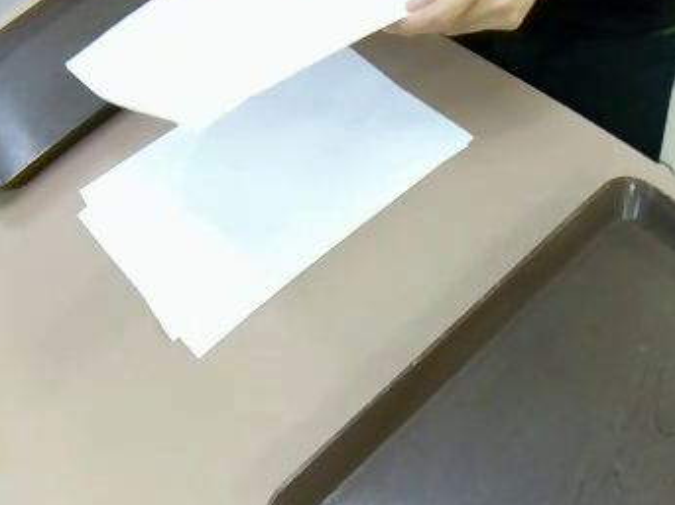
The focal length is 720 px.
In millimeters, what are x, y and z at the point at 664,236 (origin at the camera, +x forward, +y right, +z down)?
(468, 228, -15)

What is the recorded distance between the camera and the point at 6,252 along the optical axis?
57.9 centimetres

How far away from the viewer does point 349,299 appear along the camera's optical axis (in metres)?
0.483

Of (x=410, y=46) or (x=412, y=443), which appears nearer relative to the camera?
(x=412, y=443)

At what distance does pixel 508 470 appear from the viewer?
40.5 cm

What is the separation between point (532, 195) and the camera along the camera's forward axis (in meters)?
0.502

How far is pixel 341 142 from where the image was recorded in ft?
1.843

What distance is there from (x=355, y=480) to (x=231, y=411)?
0.306 ft

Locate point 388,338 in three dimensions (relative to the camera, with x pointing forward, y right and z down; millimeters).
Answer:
(461, 33, 56)

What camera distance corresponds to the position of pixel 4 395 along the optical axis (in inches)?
19.53

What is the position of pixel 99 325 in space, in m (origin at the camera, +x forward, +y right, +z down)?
(0.511, -0.177, 0.050)

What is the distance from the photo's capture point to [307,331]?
0.475m

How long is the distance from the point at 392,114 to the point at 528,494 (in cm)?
31.3

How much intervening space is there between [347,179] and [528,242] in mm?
144

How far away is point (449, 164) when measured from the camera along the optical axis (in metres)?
0.531

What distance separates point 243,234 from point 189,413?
141 mm

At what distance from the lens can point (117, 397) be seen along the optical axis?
1.559 ft

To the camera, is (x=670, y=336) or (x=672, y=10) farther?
(x=672, y=10)

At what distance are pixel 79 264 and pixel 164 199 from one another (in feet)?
0.280

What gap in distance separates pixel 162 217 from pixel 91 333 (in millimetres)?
109
